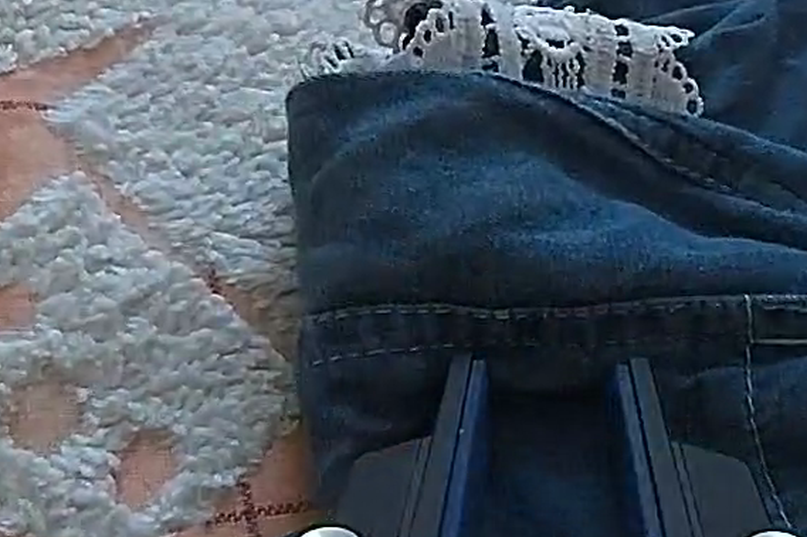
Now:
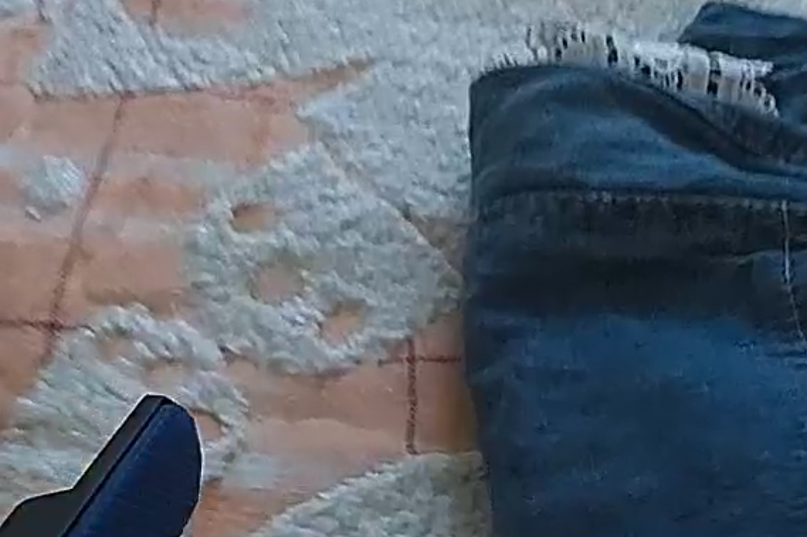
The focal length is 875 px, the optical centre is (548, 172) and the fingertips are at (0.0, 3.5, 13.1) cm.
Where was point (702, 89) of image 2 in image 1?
[610, 82]
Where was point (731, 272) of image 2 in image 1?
[674, 399]
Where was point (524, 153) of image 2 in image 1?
[381, 240]
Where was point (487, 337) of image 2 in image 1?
[348, 477]
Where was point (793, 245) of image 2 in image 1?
[758, 355]
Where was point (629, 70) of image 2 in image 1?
[513, 66]
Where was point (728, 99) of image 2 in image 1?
[645, 97]
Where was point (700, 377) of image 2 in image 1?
out of view
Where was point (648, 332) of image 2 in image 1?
[571, 493]
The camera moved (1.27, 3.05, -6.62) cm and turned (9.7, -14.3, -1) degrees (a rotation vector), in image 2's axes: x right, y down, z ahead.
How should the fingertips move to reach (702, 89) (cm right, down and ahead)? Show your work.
Match in image 1: (610, 82)
Lens distortion: small
Without the rotation = (610, 82) rotated by (-9.7, 14.3, 1) degrees = (839, 234)
Parallax in y = 234 - 89 = 145 px
Pixels from centre = 234 - 172 = 62 px
Depth = (focal length * move down - pixels from centre * move ahead) / parallax = (875 * 3.05 - 62 * (-6.62)) / 145 = (2668.75 - (-410.44)) / 145 = 3079.19 / 145 = 21.2 cm
Right of the camera = (x - centre x) * depth / focal length = (702 - 548) * 21.2 / 875 = 3.7 cm
Down from the camera = (y - centre y) * depth / focal length = (89 - 172) * 21.2 / 875 = -2.0 cm
Offset = (right, down, depth) - fingertips = (3.7, -2.0, 21.2) - (0.0, 3.5, 13.1) = (3.7, -5.5, 8.1) cm
Between the fingers? no
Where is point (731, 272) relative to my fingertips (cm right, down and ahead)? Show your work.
Match in image 1: (674, 399)
Lens distortion: small
Without the rotation = (674, 399) rotated by (-9.7, 14.3, 1) degrees = (921, 595)
Parallax in y = 595 - 272 = 323 px
Pixels from centre = 595 - 172 = 423 px
Depth = (focal length * move down - pixels from centre * move ahead) / parallax = (875 * 3.05 - 423 * (-6.62)) / 323 = (2668.75 - (-2800.26)) / 323 = 5469.01 / 323 = 16.9 cm
Right of the camera = (x - centre x) * depth / focal length = (731 - 548) * 16.9 / 875 = 3.5 cm
Down from the camera = (y - centre y) * depth / focal length = (272 - 172) * 16.9 / 875 = 1.9 cm
Offset = (right, down, depth) - fingertips = (3.5, 1.9, 16.9) - (0.0, 3.5, 13.1) = (3.5, -1.6, 3.8) cm
Between the fingers? no
